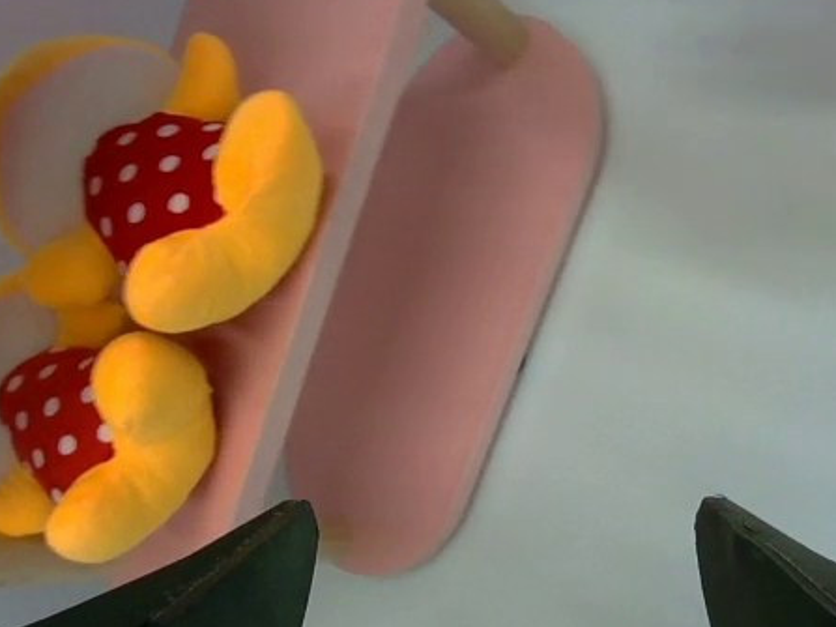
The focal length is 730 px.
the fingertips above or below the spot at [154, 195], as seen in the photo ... below
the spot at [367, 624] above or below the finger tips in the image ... below
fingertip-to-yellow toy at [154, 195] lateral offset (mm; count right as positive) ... -137
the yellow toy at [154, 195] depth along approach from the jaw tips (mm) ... 169
